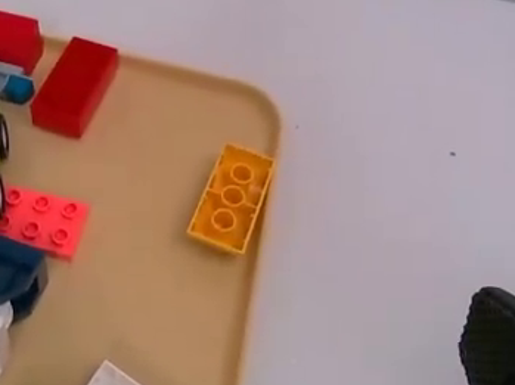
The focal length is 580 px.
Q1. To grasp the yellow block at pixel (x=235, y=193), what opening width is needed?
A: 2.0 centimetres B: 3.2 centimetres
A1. B

